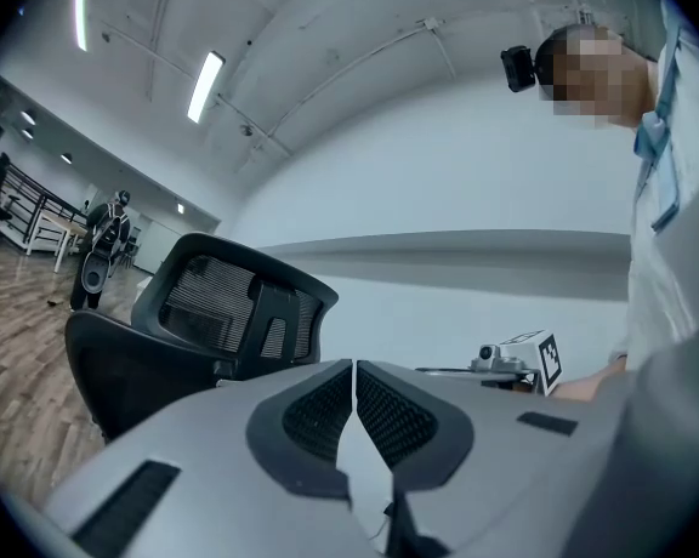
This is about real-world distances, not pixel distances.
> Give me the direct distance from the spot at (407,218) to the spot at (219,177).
Roughly 4.287 m
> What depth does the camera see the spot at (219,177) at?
Roughly 3.147 m
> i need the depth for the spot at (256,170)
Roughly 3.234 m
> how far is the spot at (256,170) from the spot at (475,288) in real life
Roughly 4.220 m
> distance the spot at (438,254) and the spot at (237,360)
Roughly 0.833 m
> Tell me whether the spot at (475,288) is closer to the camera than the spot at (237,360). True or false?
False
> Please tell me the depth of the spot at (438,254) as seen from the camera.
Roughly 0.780 m
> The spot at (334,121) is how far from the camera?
Roughly 2.025 m
